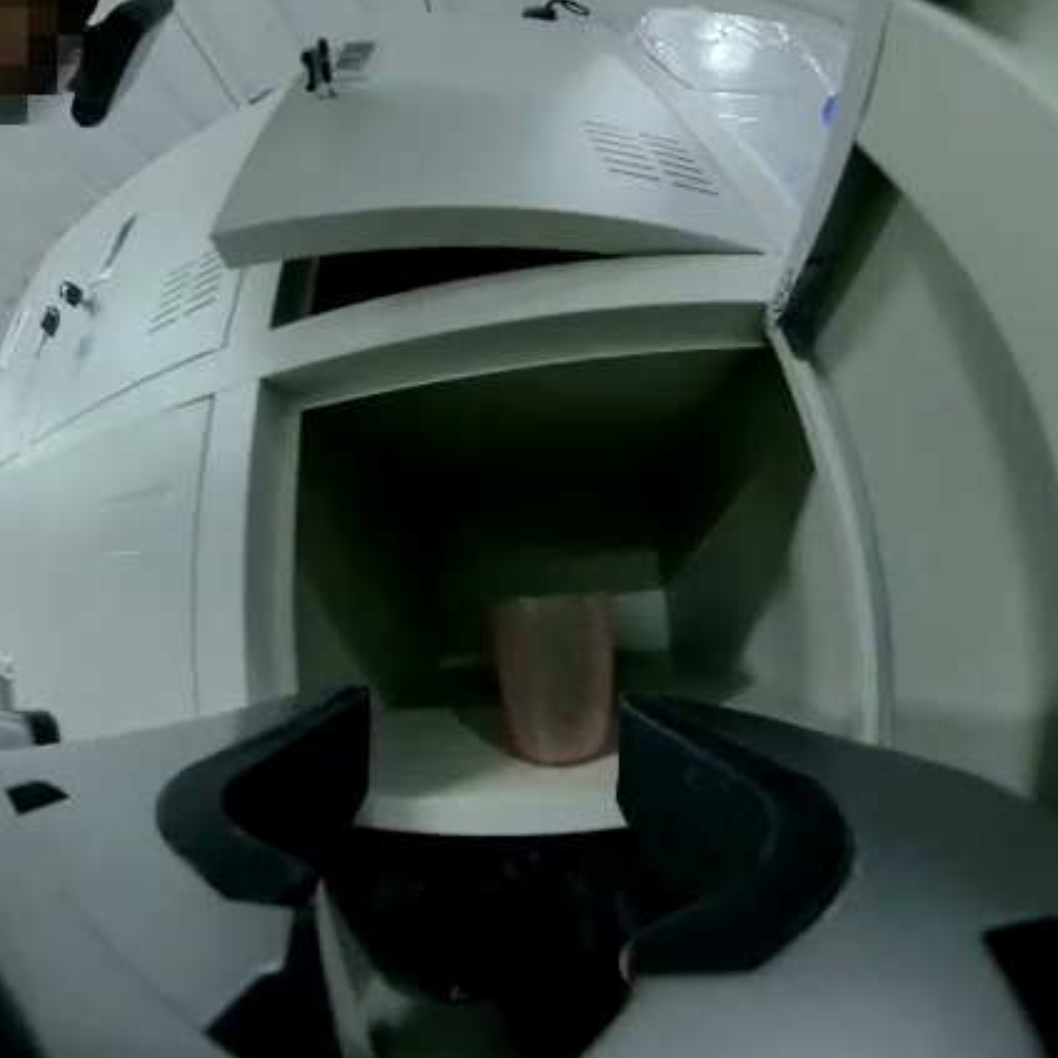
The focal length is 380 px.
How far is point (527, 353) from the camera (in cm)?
16.3
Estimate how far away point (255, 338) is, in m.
0.17
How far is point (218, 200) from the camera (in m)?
0.22
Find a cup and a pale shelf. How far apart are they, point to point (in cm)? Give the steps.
Cup: at (555, 679), depth ~ 19.1 cm
Pale shelf: at (427, 759), depth ~ 20.5 cm
Gap in the image plane ~ 9.5 cm
Depth gap = 20.5 - 19.1 = 1.4 cm
Total distance = sqrt(gap in the image plane**2 + depth gap**2) = sqrt(9.5**2 + 1.4**2) = 9.6 cm
